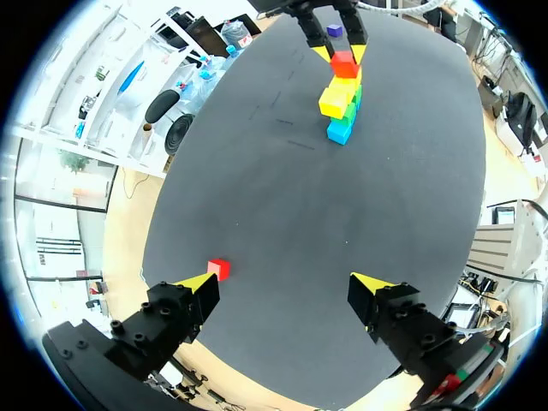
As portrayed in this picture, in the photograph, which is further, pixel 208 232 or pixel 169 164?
pixel 169 164

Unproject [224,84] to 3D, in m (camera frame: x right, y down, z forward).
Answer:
(-0.153, -0.333, 0.378)

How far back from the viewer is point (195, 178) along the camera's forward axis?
14.20 inches

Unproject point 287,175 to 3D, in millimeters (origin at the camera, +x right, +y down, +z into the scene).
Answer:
(8, -57, 298)

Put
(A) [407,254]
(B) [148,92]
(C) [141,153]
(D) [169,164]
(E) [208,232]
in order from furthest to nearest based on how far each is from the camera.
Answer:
(D) [169,164]
(C) [141,153]
(B) [148,92]
(E) [208,232]
(A) [407,254]

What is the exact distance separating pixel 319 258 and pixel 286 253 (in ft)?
0.178

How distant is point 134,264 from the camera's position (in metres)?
1.566

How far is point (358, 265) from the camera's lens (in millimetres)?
248

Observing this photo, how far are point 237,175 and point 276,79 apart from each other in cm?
24.2

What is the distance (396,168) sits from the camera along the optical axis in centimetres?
24.2

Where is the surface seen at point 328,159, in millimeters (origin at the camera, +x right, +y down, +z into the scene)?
(75, -81, 279)

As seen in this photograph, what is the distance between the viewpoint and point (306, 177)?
0.943 feet

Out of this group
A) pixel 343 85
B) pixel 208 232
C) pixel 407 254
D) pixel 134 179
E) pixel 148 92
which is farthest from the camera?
pixel 134 179

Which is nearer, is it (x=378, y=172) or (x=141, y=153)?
(x=378, y=172)

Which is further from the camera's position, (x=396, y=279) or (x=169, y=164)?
(x=169, y=164)

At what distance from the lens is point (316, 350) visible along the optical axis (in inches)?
9.72

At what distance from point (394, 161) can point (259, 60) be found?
1.364ft

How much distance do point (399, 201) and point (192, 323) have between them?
29.0 cm

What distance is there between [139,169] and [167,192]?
1.186 meters

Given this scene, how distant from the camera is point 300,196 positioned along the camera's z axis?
0.287 metres

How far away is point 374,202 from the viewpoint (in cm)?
25.0

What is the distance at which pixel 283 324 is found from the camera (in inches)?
10.67

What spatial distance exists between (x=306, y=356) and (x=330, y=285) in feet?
0.517
